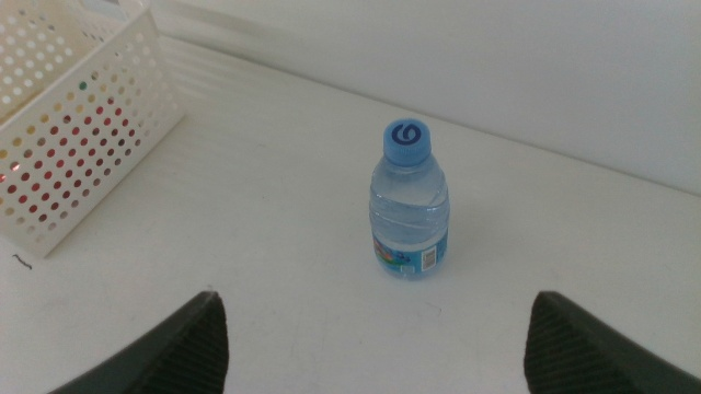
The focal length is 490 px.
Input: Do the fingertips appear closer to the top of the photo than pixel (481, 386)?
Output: Yes.
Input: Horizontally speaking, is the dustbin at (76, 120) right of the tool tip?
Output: No.
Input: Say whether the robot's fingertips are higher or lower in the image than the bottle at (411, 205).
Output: Lower.
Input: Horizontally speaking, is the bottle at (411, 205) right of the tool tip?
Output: Yes.
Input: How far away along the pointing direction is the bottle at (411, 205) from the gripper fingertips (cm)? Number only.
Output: 23.0
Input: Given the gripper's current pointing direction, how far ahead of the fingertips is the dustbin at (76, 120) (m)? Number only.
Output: 0.357
